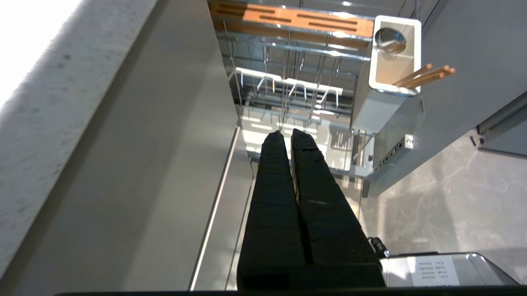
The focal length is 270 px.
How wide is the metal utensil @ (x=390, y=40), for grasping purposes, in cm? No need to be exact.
5 cm
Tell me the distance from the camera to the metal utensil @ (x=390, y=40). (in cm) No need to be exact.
44 cm
